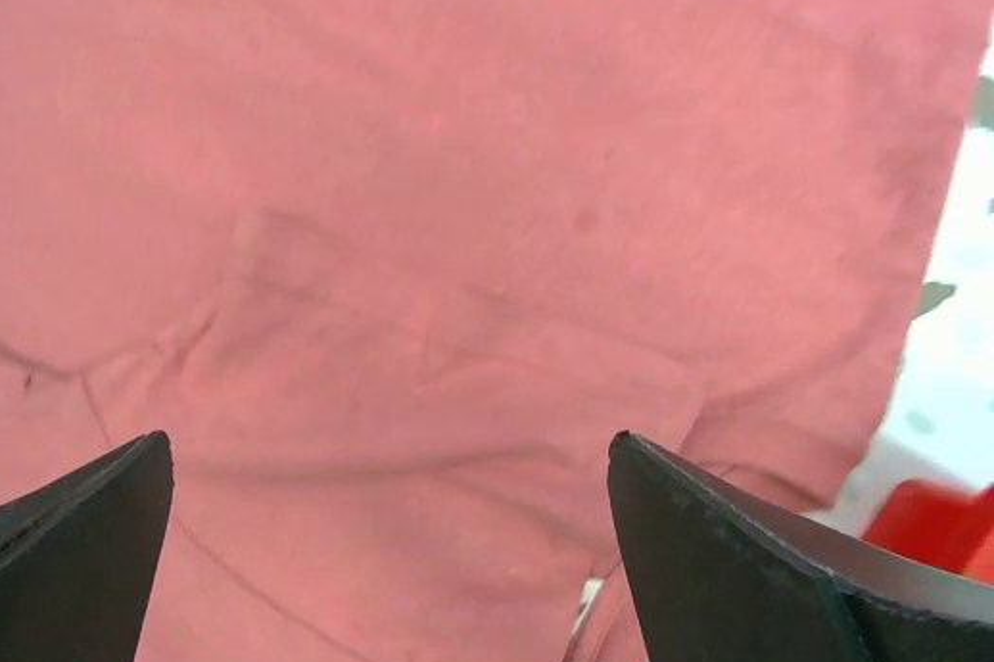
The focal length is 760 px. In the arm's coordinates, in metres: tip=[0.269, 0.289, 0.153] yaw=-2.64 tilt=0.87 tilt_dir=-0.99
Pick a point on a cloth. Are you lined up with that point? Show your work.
Cloth: at (284, 183)
Spot straight below the gripper: (427, 404)
Gap right in the picture ≈ -0.054 m
Gap up in the picture ≈ 0.085 m
Picture right, in the arm's axes = (cos(yaw), sin(yaw)) = (cos(-2.64), sin(-2.64)) = (-0.877, -0.481)
Picture up, in the arm's axes = (-sin(yaw), cos(yaw)) = (0.481, -0.877)
Move = gap right · picture right + gap up · picture up = -0.054 · (-0.877, -0.481) + 0.085 · (0.481, -0.877) = (0.088, -0.049) m
Goal = tip + move = (0.269, 0.289) + (0.088, -0.049) = (0.357, 0.240) m
Distance to move = √(0.088² + (-0.049)²) = 0.101 m
Lined up (within 0.02 m)? 0.101 ≥ 0.02, so no
